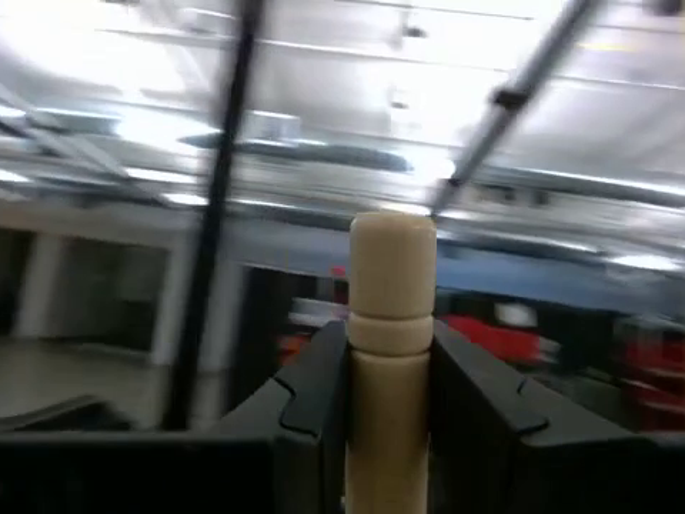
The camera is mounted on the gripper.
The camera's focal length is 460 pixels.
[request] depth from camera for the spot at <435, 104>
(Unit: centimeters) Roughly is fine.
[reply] 293
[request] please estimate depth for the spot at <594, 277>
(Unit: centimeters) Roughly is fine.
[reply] 515
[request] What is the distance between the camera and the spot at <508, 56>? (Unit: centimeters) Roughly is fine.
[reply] 246
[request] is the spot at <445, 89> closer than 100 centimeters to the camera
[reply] No
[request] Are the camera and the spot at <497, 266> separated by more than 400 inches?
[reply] No
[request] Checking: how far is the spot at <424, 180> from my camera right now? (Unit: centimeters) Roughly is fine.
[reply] 393
